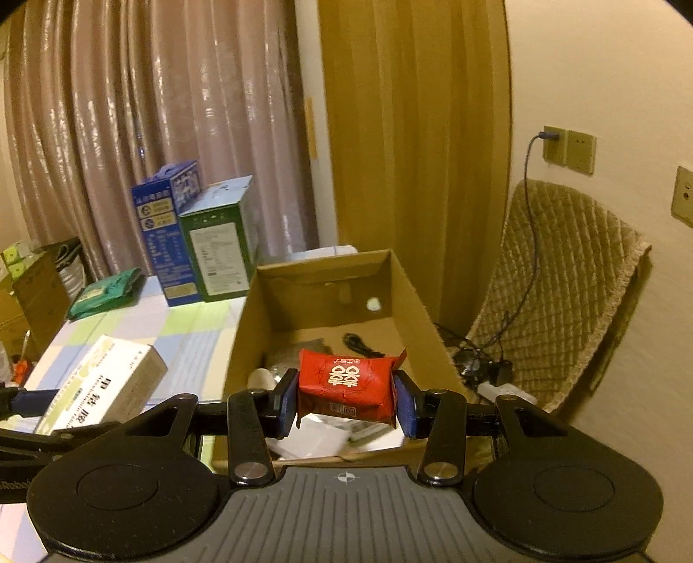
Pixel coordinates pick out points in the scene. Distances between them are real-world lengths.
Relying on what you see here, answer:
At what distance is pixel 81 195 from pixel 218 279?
138.2 centimetres

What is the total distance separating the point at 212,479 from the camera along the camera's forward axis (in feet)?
0.17

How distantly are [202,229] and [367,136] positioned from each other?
42.5 centimetres

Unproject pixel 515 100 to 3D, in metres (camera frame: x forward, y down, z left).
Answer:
(0.663, -0.536, -0.459)

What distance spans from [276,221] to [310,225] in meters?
0.17

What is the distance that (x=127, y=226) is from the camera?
4.679ft

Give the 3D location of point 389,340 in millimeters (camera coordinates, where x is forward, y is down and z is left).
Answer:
(513, 64, -71)

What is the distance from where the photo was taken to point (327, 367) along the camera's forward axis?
0.447 ft

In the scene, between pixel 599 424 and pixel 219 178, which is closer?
pixel 599 424

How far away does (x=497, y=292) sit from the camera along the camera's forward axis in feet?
2.73

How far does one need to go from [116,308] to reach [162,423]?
78.7 cm

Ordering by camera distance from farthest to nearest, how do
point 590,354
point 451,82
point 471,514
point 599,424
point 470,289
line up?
point 470,289 > point 451,82 > point 599,424 > point 590,354 > point 471,514

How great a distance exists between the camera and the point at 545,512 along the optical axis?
0.130ft

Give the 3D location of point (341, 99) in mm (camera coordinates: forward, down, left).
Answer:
(635, -454, 8)

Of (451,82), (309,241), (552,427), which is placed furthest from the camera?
(309,241)

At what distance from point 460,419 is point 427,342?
28.0cm

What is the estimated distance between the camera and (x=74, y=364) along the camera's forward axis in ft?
1.63

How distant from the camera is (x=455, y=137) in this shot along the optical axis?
2.363ft

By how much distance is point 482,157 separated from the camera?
2.487ft

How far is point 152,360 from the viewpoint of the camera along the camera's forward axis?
184mm

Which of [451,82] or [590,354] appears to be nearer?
[590,354]

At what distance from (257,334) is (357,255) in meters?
0.19
